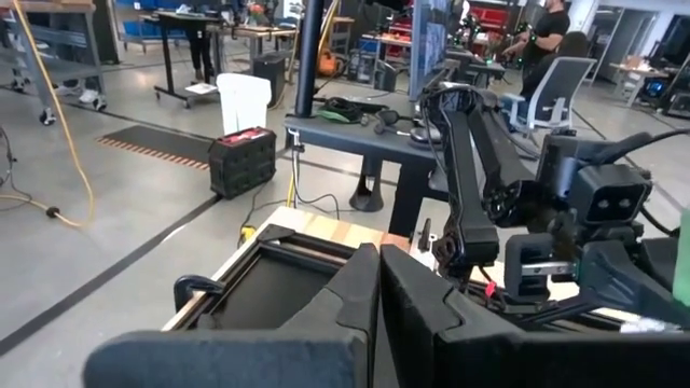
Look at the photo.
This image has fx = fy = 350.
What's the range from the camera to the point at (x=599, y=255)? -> It's about 0.29 metres away.
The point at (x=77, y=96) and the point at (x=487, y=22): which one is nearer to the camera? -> The point at (x=77, y=96) is in front.
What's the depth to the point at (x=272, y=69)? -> The depth is 4.03 metres.
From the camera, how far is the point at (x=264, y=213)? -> The camera is 2.31 metres from the point at (x=264, y=213).
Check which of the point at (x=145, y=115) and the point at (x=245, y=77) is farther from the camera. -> That's the point at (x=145, y=115).
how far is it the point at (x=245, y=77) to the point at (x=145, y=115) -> That's roughly 1.47 metres.
